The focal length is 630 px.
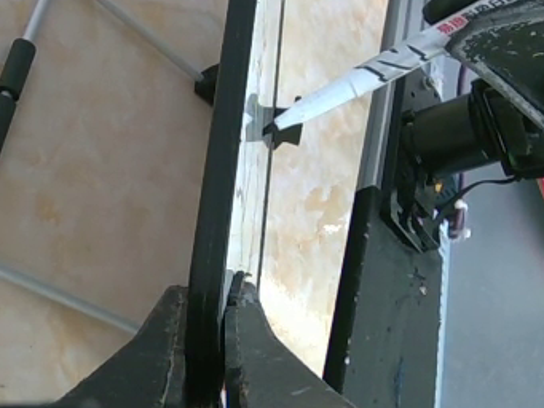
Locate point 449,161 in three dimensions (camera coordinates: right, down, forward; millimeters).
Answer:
(145, -35, 537)

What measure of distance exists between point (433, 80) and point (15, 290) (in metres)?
0.492

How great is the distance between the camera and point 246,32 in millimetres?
117

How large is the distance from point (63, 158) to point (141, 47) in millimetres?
88

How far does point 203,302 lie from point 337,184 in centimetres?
35.4

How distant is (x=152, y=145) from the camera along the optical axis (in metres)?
0.310

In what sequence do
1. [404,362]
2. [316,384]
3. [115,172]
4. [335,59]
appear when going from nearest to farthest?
[316,384]
[115,172]
[404,362]
[335,59]

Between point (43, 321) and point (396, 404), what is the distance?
28.0cm

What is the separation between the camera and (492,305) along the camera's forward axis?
637 mm

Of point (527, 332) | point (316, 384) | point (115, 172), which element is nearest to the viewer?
point (316, 384)

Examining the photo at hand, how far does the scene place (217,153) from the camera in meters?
0.107

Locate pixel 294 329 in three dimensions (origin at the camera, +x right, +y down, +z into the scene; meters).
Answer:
(0.012, 0.074, 0.371)

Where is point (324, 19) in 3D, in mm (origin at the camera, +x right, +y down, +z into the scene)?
(40, -145, 503)

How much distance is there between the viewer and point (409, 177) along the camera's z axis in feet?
1.730

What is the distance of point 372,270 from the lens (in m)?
0.458

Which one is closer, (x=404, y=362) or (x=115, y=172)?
(x=115, y=172)

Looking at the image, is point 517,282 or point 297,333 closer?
point 297,333

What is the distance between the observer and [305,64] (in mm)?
458

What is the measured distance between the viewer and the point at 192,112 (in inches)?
13.45

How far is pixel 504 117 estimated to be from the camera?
49.1 centimetres

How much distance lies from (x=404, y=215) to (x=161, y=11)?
0.848 feet

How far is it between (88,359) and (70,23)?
15.5cm

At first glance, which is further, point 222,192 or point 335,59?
point 335,59
